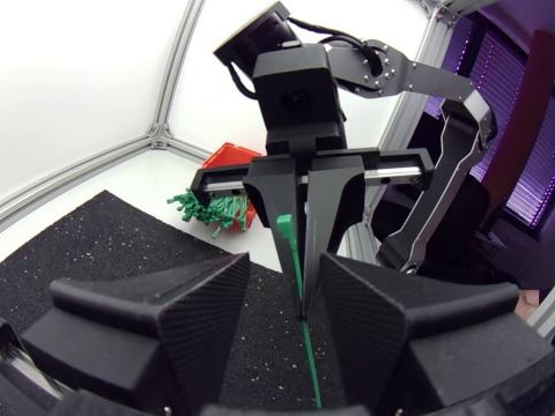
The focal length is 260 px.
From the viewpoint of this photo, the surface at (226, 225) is 0.47 m away.
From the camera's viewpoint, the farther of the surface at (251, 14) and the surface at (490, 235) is the surface at (490, 235).
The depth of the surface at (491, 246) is 1.31 m.
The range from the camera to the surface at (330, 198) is 0.13 m.
